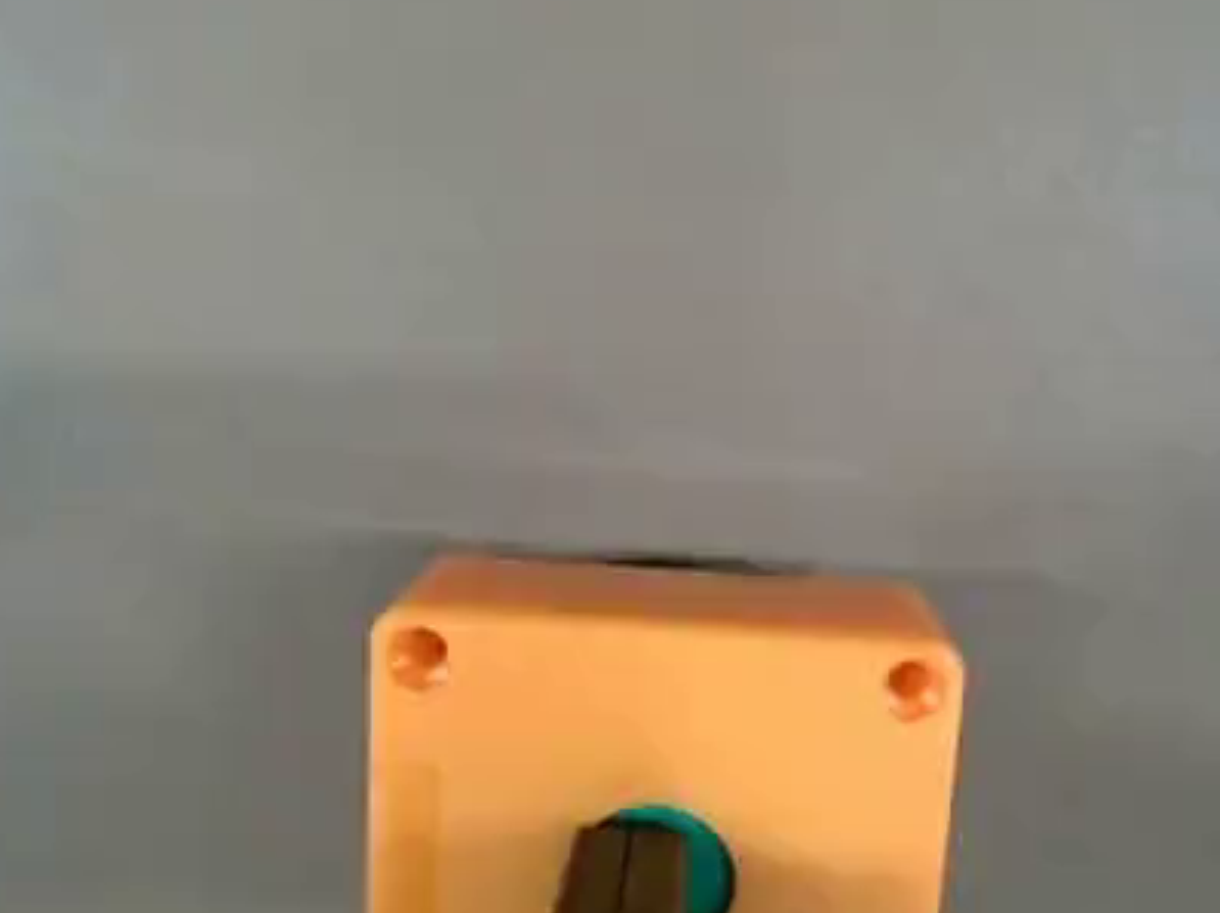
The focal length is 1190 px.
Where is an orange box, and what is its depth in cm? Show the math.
Position in the image: (553, 697)
Opposite edges: (372, 787), (951, 787)
Size in the image = 951 - 372 = 579 px
Physical size: about 8.3 cm
Depth = focal length * physical size / size in the image = 1190 * 8.3 / 579 = 17.1 cm
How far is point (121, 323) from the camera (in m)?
0.23
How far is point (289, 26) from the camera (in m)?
0.22
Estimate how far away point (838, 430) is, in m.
0.23
